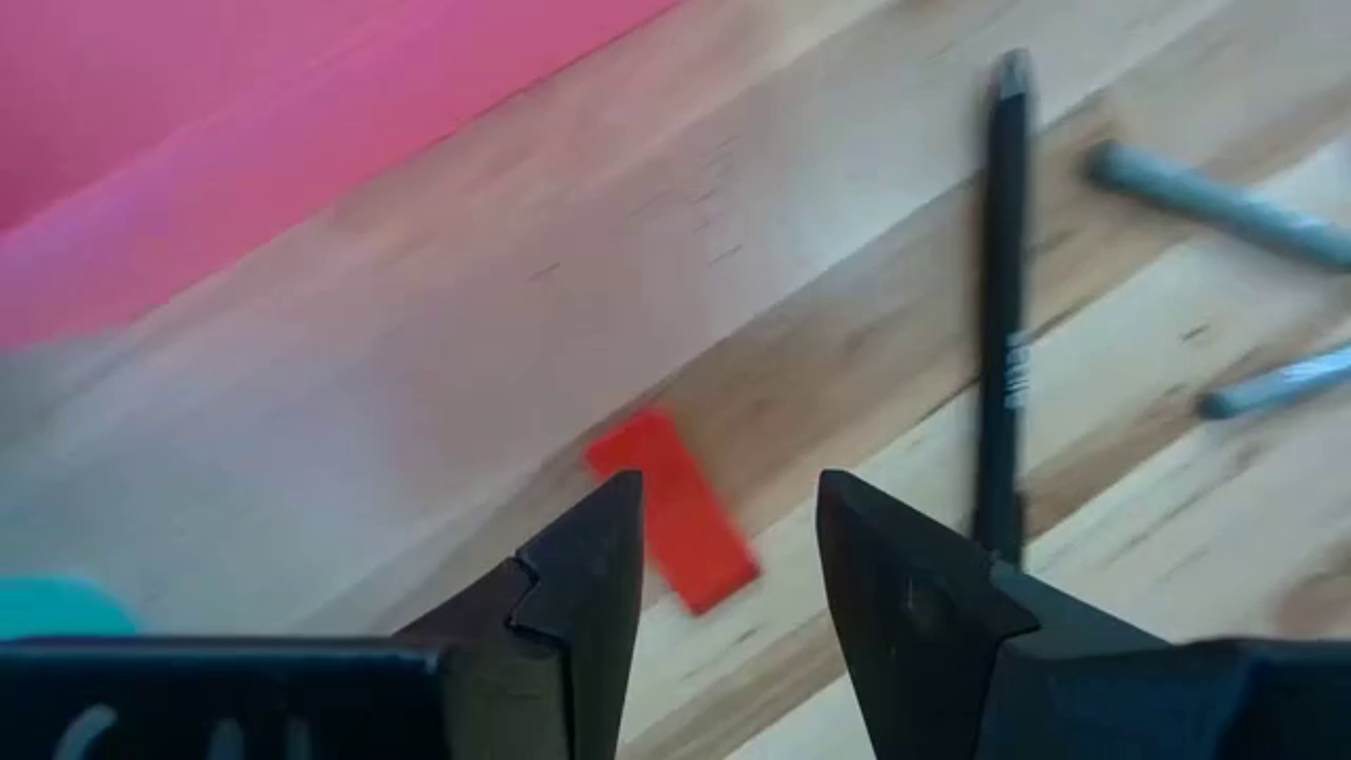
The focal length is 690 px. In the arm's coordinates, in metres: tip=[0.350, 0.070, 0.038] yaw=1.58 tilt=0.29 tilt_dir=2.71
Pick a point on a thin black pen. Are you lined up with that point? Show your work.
Thin black pen: pixel (1003, 317)
Spot straight below the gripper: (695, 448)
Offset right in the picture: about 0.073 m
Offset up in the picture: about 0.030 m
Picture right, in the arm's axes = (cos(yaw), sin(yaw)) = (cos(1.58), sin(1.58)) = (-0.009, 1.000)
Picture up, in the arm's axes = (-sin(yaw), cos(yaw)) = (-1.000, -0.009)
Move = offset right * picture right + offset up * picture up = 0.073 * (-0.009, 1.000) + 0.030 * (-1.000, -0.009) = (-0.031, 0.073) m
Goal = tip + move = (0.350, 0.070) + (-0.031, 0.073) = (0.319, 0.143) m
Length of the move = sqrt((-0.031)^2 + 0.073^2) = 0.079 m
Lined up (within 0.02 m)? 0.079 >= 0.02, so no
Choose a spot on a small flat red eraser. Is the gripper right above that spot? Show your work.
Small flat red eraser: pixel (674, 509)
Spot straight below the gripper: (695, 448)
Offset right in the picture: about -0.005 m
Offset up in the picture: about -0.015 m
Picture right, in the arm's axes = (cos(yaw), sin(yaw)) = (cos(1.58), sin(1.58)) = (-0.009, 1.000)
Picture up, in the arm's axes = (-sin(yaw), cos(yaw)) = (-1.000, -0.009)
Move = offset right * picture right + offset up * picture up = -0.005 * (-0.009, 1.000) + (-0.015) * (-1.000, -0.009) = (0.015, -0.005) m
Goal = tip + move = (0.350, 0.070) + (0.015, -0.005) = (0.365, 0.065) m
Length of the move = sqrt(0.015^2 + (-0.005)^2) = 0.016 m
Lined up (within 0.02 m)? 0.016 < 0.02, so yes
